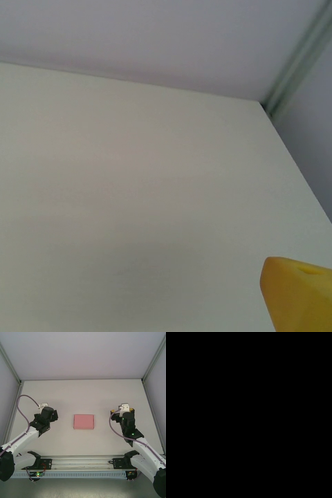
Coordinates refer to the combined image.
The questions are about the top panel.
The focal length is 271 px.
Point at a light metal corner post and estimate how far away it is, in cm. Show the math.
Position in the image: (303, 55)
Endpoints: (294, 50), (314, 63)
Span in pixels = √((314 − 294)² + (63 − 50)²) = 24 px
Physical span ≈ 4.4 cm
Distance from the camera = focal length × physical span / span in pixels = 271 × 4.4 / 24 = 49.7 cm
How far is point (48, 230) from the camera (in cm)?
27.9
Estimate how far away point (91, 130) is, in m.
0.400
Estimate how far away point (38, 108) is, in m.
0.414
